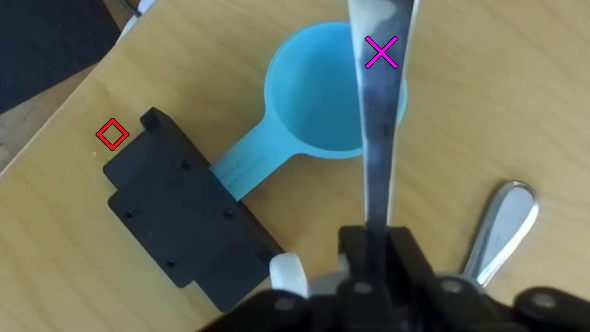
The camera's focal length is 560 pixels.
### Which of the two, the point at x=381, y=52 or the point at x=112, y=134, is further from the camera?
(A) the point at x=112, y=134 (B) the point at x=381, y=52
(A) the point at x=112, y=134

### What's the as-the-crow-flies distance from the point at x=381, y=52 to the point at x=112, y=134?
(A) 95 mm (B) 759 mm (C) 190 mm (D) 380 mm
(C) 190 mm

